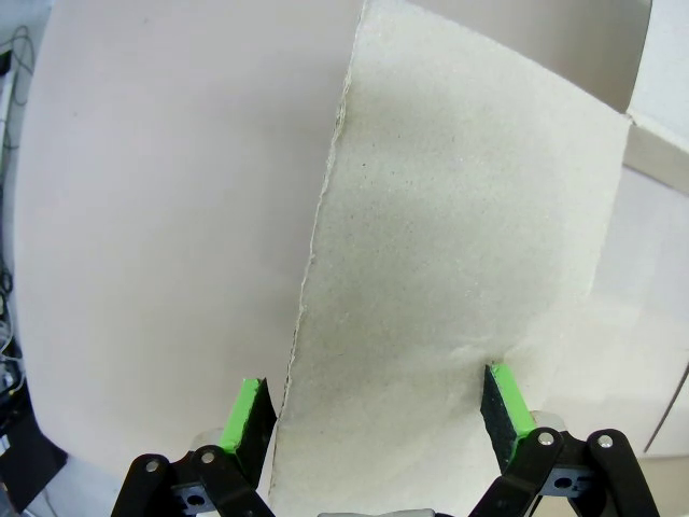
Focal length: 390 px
Along the camera's viewing axis, the spot at pixel (567,359) is 10.3 inches out.
The distance between the lens and the spot at pixel (332,388) is 5.0 inches.
As the crow flies, the spot at pixel (32,142) to the spot at pixel (255,190) is 9.2 inches.
The z-distance from the camera to the spot at pixel (255,190) is 10.2 inches.
